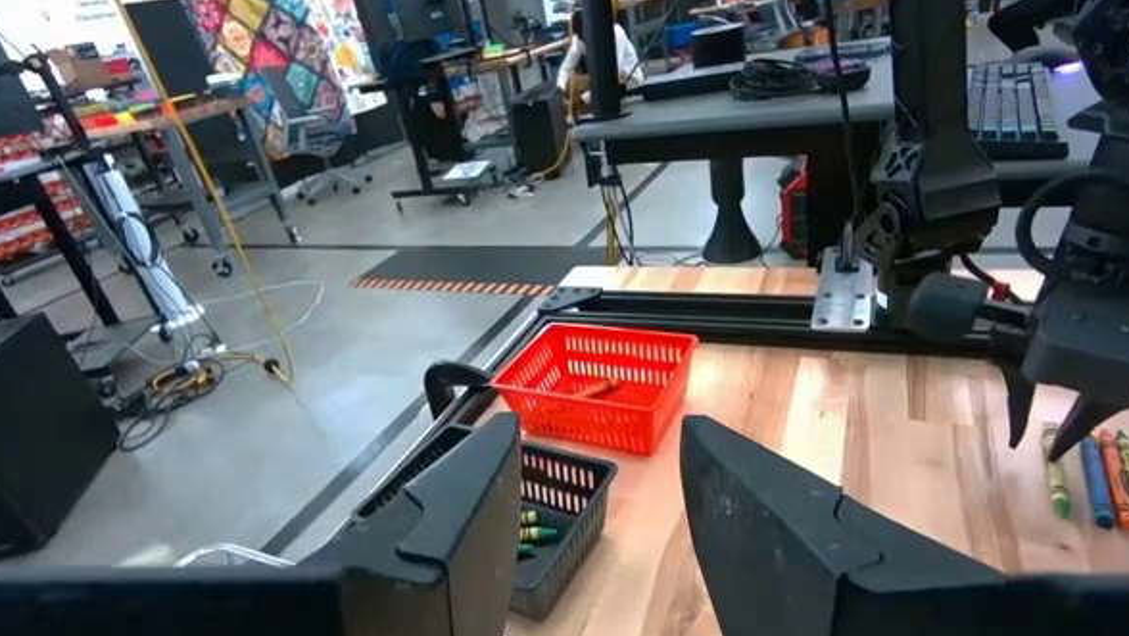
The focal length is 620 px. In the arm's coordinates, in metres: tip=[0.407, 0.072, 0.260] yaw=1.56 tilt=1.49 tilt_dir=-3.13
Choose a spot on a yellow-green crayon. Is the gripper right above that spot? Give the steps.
Yellow-green crayon: pixel (1055, 477)
Spot straight below the gripper: below the image
Gap right in the image ≈ 0.287 m
Gap up in the image ≈ 0.240 m
Image right, in the arm's axes = (cos(yaw), sin(yaw)) = (cos(1.56), sin(1.56)) = (0.011, 1.000)
Image up, in the arm's axes = (-sin(yaw), cos(yaw)) = (-1.000, 0.011)
Move = gap right × image right + gap up × image up = 0.287 × (0.011, 1.000) + 0.240 × (-1.000, 0.011) = (-0.237, 0.290) m
Goal = tip + move = (0.407, 0.072) + (-0.237, 0.290) = (0.170, 0.362) m
Distance to move = √((-0.237)² + 0.290²) = 0.375 m
Lined up (within 0.02 m)? 0.375 ≥ 0.02, so no
